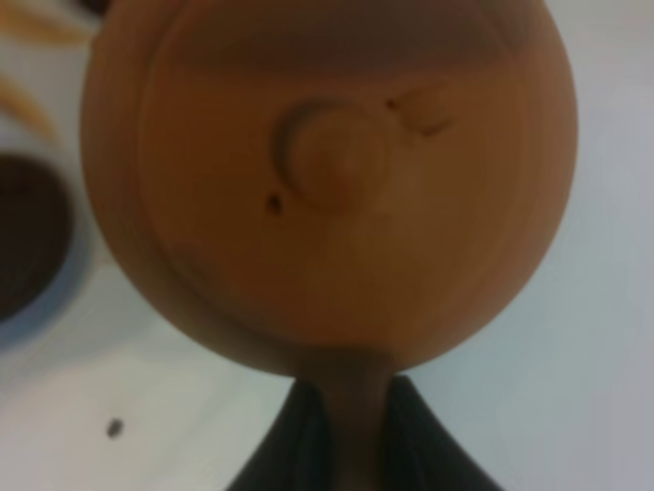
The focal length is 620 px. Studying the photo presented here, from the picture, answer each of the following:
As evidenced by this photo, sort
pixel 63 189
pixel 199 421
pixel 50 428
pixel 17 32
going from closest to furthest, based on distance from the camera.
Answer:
pixel 17 32, pixel 63 189, pixel 50 428, pixel 199 421

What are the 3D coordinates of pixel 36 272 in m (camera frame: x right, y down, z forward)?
(-0.091, 0.008, 0.196)

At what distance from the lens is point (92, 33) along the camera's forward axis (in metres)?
0.177

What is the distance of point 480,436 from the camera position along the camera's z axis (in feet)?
1.222

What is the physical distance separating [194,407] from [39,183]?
13.9cm

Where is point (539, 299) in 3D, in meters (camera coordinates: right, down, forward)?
(0.116, 0.029, 0.346)

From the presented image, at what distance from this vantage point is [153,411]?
266 mm

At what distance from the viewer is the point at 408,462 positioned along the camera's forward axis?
0.286 ft

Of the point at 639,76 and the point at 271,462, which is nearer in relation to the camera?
the point at 271,462

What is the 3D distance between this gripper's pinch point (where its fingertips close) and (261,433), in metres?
0.234

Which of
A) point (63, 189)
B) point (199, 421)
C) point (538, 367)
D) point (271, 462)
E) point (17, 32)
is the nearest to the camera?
point (271, 462)

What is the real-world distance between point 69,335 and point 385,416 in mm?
149

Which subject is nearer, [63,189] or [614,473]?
[63,189]

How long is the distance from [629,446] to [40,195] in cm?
35.5

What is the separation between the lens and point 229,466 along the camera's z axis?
32.7 centimetres

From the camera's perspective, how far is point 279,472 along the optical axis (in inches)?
3.32

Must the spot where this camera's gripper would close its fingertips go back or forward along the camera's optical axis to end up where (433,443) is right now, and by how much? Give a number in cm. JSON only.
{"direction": "back", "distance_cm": 2.9}

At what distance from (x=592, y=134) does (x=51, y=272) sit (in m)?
0.262

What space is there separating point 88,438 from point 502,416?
232 millimetres

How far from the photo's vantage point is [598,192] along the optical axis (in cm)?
32.8

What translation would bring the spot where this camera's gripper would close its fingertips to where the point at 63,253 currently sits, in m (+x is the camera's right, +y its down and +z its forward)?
(-0.087, -0.028, 0.080)

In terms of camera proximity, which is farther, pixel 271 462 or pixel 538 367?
pixel 538 367

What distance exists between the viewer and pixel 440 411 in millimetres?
362

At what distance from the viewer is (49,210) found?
19.0 cm

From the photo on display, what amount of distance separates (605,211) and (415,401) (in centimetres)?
26.6

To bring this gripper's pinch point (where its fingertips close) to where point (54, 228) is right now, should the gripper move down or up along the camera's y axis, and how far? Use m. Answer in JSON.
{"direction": "up", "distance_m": 0.036}

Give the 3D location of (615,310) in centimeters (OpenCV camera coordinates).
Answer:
(16.1, 3.5, 35.3)
